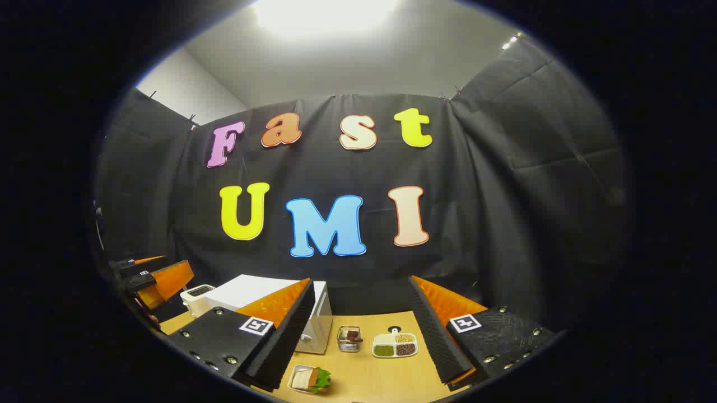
Q1. What's the camera's distance to the spot at pixel (242, 277) (cm)?
A1. 61.9

Q2. Distance between the spot at pixel (260, 193) and the spot at pixel (321, 140) please
Give it in cm.
A2. 43.1

Q3. The spot at pixel (437, 185) — depth (cm)?
A3. 81.9

Q4. If I'm looking through this camera, how far away is the spot at pixel (310, 143) (cm)?
A4. 83.8

Q5. how far apart the spot at pixel (473, 261) and the spot at pixel (242, 277)
Give it in cm.
A5. 110.0

Q6. Tell me the distance between the camera and the spot at pixel (473, 261). Give it in cm.
A6. 71.4

Q7. The spot at pixel (215, 144) is less than 40 cm from camera, true?
A7. no

